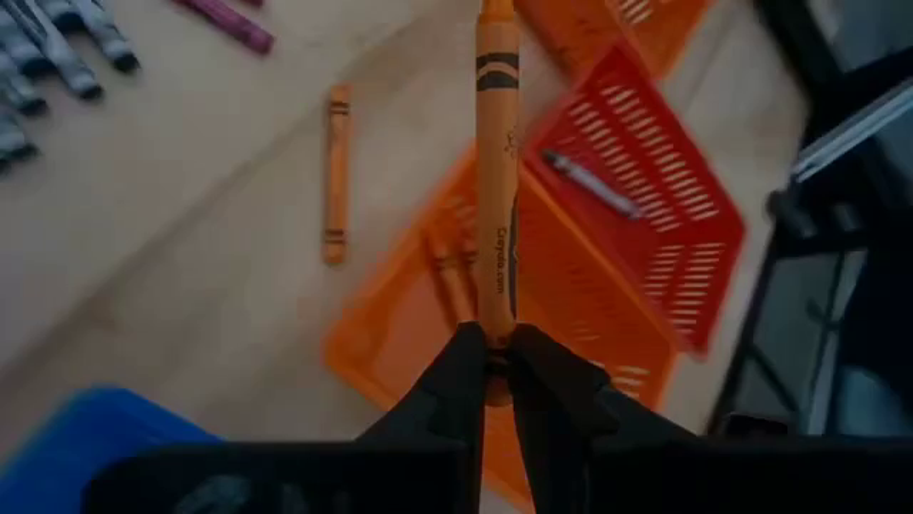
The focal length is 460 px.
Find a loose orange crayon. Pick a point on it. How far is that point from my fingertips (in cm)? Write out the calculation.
Where the fingertips would meet: at (502, 342), depth: about 11.0 cm
Loose orange crayon: at (335, 172), depth: about 21.7 cm
Ahead = object depth - fingertip depth = 21.7 - 11.0 = 10.7 cm
Right of the fingertips: about -6.8 cm
Down from the fingertips: about -6.1 cm
Distance = sqrt(ahead^2 + right^2 + down^2) = sqrt(10.7^2 + (-6.8)^2 + (-6.1)^2) = 14.1 cm
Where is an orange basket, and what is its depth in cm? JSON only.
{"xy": [571, 287], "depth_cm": 24.0}
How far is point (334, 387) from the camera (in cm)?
20.7
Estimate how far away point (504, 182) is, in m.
0.095
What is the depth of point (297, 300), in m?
0.204
